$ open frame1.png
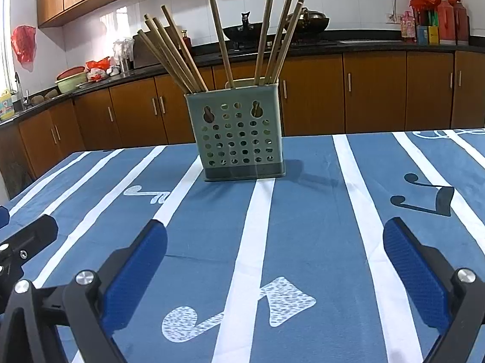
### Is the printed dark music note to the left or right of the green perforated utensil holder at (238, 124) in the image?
Right.

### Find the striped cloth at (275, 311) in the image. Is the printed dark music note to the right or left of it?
Right.

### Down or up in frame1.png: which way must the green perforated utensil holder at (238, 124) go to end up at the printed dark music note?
Down.

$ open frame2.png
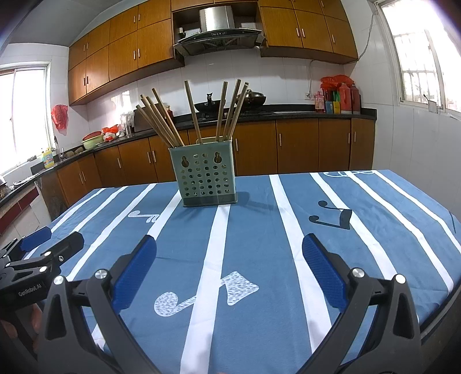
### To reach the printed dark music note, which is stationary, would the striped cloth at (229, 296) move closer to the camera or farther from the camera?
Farther.

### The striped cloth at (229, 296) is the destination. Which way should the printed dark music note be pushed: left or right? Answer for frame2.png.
Left.

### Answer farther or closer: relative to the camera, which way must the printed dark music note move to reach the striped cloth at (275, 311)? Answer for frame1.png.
Closer.

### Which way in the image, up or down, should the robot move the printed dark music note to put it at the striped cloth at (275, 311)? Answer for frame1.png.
Down.

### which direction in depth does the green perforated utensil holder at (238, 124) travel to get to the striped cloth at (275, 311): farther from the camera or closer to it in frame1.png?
Closer.

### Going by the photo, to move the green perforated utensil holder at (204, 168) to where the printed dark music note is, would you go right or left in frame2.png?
Right.

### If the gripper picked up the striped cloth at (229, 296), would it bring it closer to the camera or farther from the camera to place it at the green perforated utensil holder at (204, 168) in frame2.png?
Farther.

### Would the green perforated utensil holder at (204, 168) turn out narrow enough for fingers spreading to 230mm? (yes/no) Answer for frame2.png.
Yes.

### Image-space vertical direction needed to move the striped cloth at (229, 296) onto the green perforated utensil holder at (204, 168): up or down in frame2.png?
Up.

